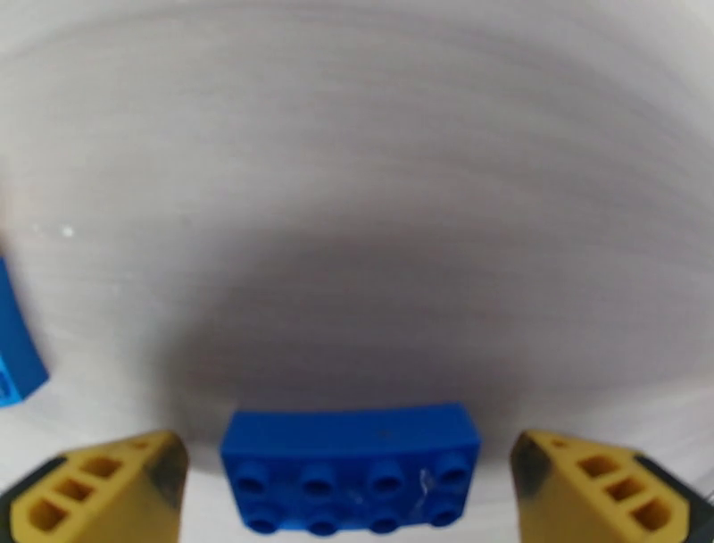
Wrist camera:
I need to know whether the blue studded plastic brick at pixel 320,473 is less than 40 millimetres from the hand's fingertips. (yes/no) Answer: Yes
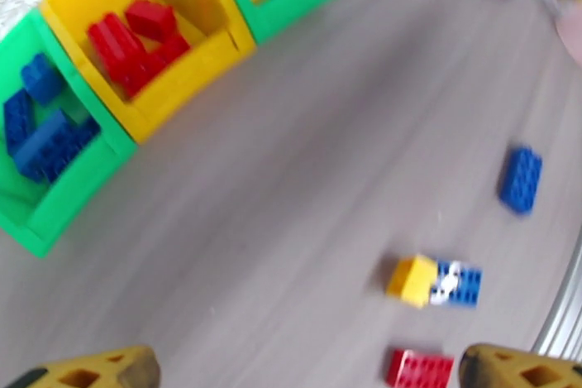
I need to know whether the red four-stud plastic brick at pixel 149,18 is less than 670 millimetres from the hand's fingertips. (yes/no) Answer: Yes
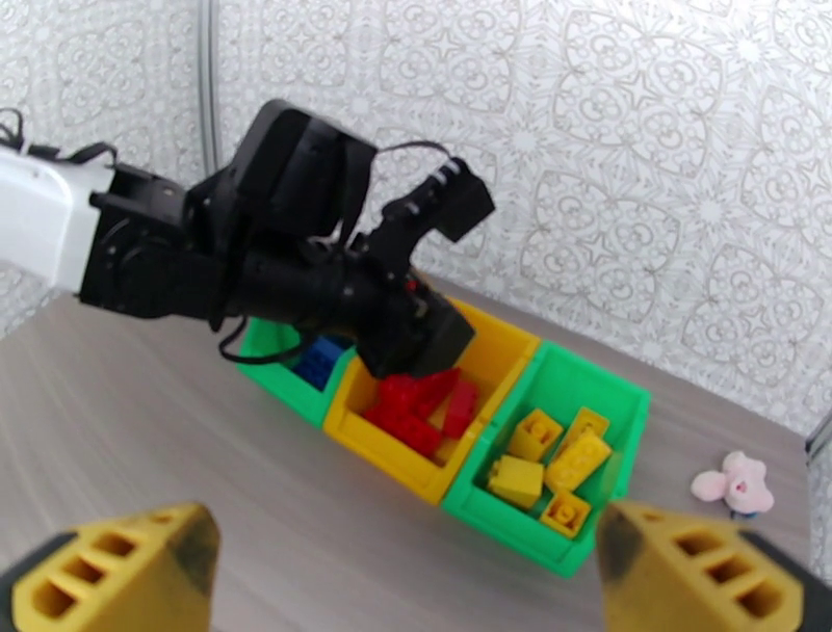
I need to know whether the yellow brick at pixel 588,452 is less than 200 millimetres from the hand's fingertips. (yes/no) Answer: No
